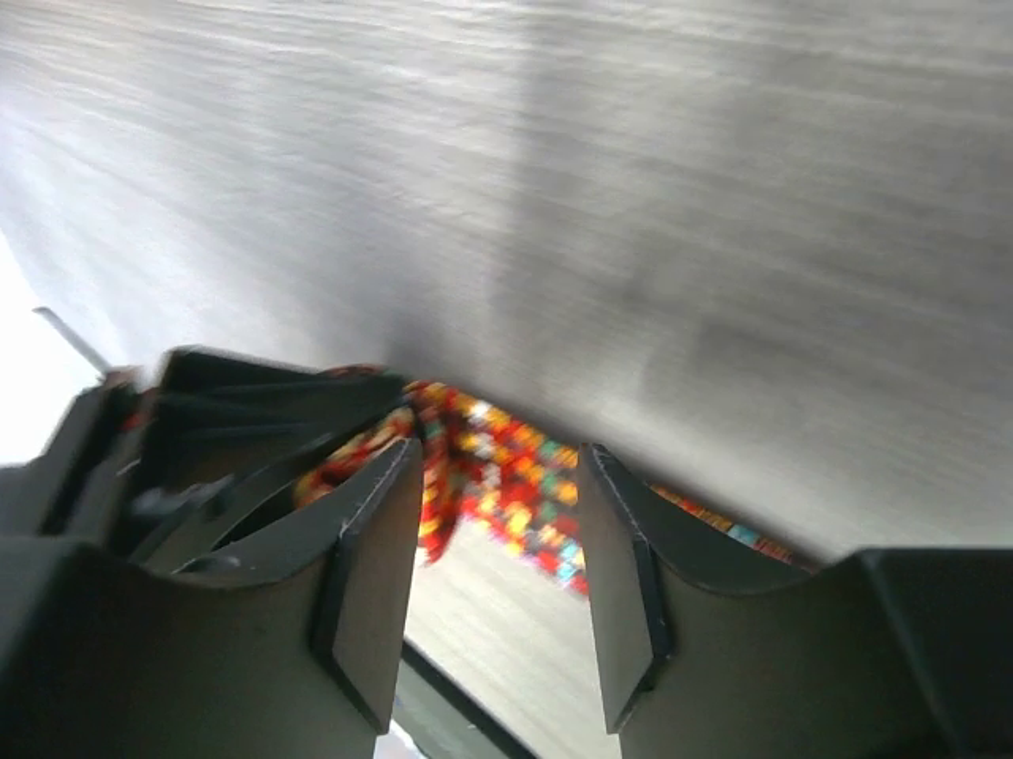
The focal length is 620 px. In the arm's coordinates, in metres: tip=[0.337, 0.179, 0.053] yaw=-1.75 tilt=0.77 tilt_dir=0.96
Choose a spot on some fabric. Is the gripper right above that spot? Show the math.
Fabric: pixel (497, 473)
Where the gripper would land: (590, 386)
Gap right in the picture ≈ -0.030 m
Gap up in the picture ≈ -0.046 m
Picture right, in the arm's axes = (cos(yaw), sin(yaw)) = (cos(-1.75), sin(-1.75)) = (-0.178, -0.984)
Picture up, in the arm's axes = (-sin(yaw), cos(yaw)) = (0.984, -0.178)
Move = gap right × picture right + gap up × picture up = -0.030 × (-0.178, -0.984) + (-0.046) × (0.984, -0.178) = (-0.040, 0.038) m
New position = tip + move = (0.337, 0.179) + (-0.040, 0.038) = (0.297, 0.217) m
Distance to move = √((-0.040)² + 0.038²) = 0.055 m
Lined up (within 0.02 m)? 0.055 ≥ 0.02, so no
